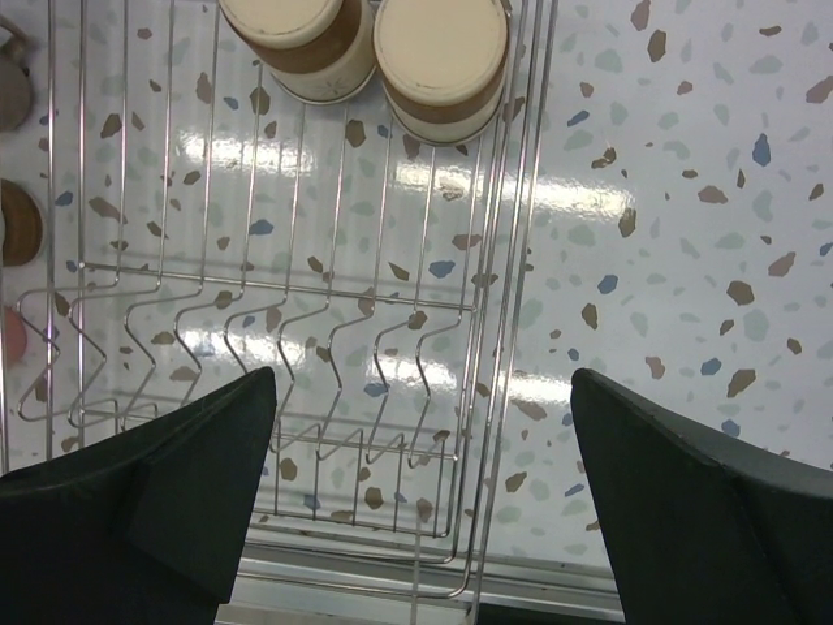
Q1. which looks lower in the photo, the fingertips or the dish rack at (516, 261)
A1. the fingertips

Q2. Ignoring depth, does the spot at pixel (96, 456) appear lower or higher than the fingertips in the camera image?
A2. lower

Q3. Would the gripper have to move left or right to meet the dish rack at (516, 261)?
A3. right

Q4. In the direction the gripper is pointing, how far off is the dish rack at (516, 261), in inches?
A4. 7.4 inches

